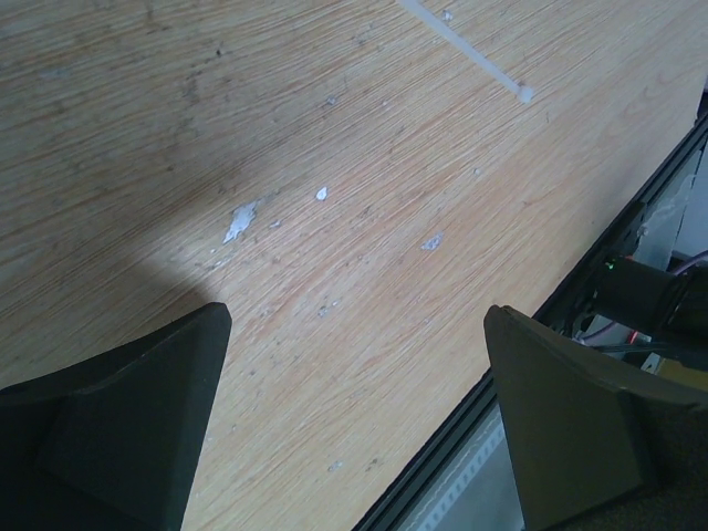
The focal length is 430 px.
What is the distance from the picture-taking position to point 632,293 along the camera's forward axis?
0.41 m

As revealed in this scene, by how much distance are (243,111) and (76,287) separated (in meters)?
0.07

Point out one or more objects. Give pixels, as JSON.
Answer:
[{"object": "pale zip tie", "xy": [477, 56]}]

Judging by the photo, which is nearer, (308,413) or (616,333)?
(308,413)

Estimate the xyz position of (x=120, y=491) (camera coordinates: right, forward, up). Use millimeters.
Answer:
(-45, 83, -43)

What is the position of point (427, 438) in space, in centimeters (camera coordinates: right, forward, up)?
(5.6, 33.0, -13.0)

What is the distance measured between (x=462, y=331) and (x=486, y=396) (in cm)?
10.5

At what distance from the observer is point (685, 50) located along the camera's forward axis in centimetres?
39.3

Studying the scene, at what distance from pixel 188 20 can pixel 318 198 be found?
0.242 feet

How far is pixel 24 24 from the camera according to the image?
9.6 centimetres

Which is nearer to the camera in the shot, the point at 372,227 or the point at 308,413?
the point at 372,227

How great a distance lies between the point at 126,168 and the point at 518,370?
4.78 inches

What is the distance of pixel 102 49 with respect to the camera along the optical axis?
0.11m

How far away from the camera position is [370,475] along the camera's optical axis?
289 mm

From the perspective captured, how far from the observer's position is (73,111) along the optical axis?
0.353 feet

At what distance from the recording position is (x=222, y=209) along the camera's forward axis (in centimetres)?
14.5

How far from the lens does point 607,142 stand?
0.35m

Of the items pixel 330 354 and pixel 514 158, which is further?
pixel 514 158
